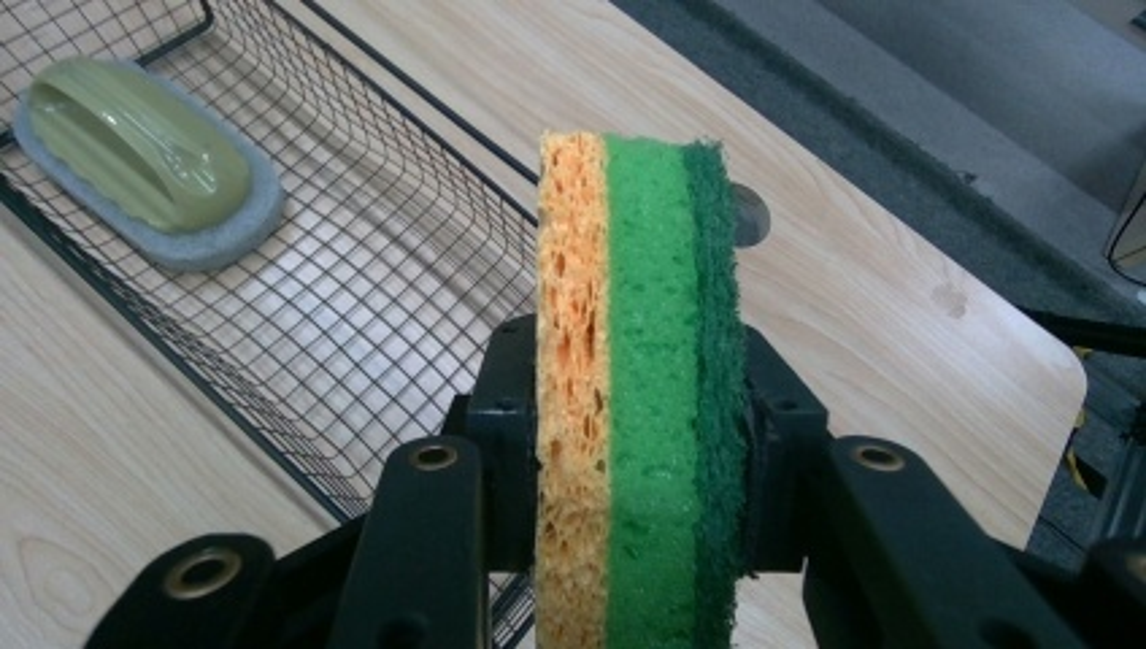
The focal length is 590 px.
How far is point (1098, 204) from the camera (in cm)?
127.6
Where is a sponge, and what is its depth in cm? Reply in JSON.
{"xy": [639, 320], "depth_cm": 7.5}
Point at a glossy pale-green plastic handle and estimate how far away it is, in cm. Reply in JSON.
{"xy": [158, 158], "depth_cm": 28.4}
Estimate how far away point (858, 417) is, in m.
0.34
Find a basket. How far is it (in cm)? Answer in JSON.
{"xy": [328, 336], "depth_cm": 31.1}
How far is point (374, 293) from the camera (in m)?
0.33
